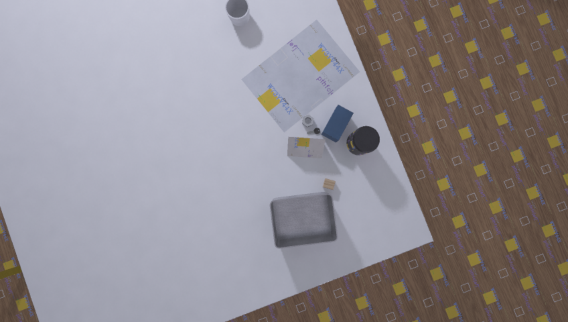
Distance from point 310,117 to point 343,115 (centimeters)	10.3 centimeters
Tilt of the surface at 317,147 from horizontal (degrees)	54 deg
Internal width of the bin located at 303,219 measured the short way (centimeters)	12.3 centimeters
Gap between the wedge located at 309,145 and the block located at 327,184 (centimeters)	6.0 centimeters
